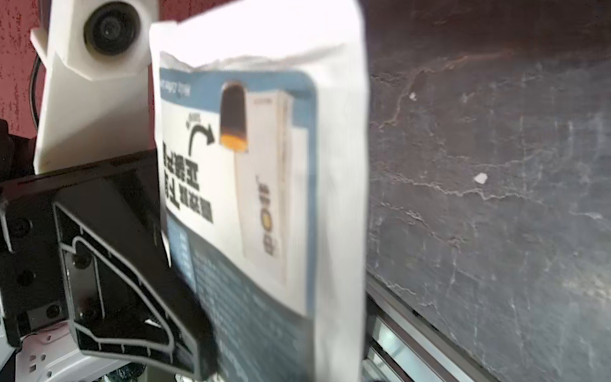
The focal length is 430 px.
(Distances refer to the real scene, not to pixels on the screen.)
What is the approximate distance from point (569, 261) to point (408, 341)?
0.143 m

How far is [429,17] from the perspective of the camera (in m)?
0.340

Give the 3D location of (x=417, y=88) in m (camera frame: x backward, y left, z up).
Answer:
(-0.355, -0.081, 0.074)

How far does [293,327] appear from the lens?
0.088m

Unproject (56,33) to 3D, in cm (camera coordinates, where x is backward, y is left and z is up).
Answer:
(-13.1, 8.5, 5.0)

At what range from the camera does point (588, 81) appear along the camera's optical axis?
25.9cm

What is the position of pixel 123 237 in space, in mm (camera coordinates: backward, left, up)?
(-138, 62, -15)

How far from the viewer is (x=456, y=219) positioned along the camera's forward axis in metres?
0.334

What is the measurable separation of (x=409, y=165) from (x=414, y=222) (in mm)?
42

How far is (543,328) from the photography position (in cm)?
28.9

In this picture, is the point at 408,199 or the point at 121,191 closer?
the point at 121,191

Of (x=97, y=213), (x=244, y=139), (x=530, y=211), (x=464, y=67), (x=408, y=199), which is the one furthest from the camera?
(x=408, y=199)

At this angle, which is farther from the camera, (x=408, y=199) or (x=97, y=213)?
(x=408, y=199)

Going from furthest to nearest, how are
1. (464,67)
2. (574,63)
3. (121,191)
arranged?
(464,67)
(574,63)
(121,191)

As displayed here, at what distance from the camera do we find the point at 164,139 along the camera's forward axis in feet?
0.395

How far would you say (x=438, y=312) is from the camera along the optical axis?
0.352 meters

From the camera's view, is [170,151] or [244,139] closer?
[244,139]

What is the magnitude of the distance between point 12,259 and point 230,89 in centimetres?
12.1

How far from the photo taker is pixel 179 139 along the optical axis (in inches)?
4.37

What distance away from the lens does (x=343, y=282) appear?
2.95 inches

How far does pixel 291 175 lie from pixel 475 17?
276 mm

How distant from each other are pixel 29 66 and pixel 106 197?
1.699 ft

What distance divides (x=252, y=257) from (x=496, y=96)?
0.832 feet
